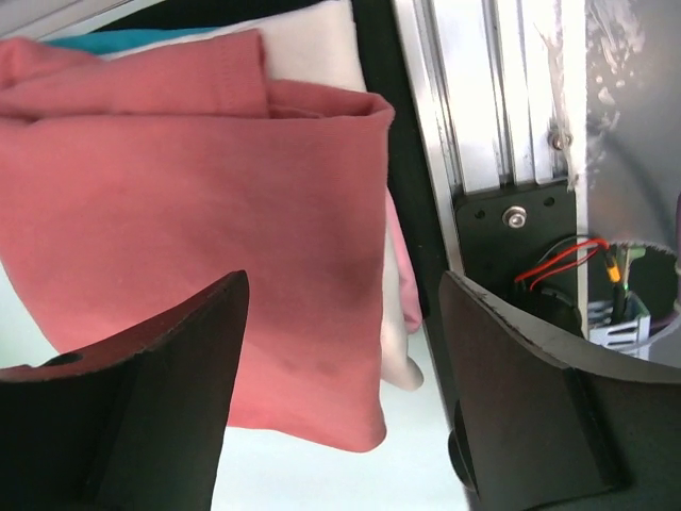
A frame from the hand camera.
Where along the depth axis is the spot near (310, 44), counting from the camera? Measure in millimeters. No need to be exact.
Roughly 168 millimetres
From this vantage point, how far off is point (533, 132)? Measure in millimeters. No need to be exact.
Roughly 232 millimetres
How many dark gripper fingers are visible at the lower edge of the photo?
There are two dark gripper fingers visible.
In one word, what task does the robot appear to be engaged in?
Folding
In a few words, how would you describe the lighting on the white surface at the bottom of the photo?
Bright, nearly overexposed
Is point (62, 126) farther from the camera than point (576, 240)?
No
